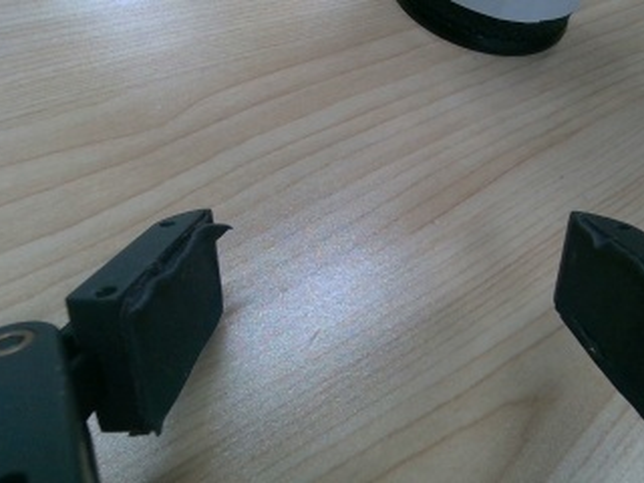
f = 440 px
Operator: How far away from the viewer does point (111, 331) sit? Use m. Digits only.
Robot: 0.068
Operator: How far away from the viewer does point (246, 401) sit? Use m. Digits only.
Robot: 0.101
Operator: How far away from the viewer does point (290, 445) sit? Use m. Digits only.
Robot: 0.097
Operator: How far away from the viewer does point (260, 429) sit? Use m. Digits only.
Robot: 0.098
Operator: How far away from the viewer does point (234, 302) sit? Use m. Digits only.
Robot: 0.113
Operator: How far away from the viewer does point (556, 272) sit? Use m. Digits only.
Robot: 0.124
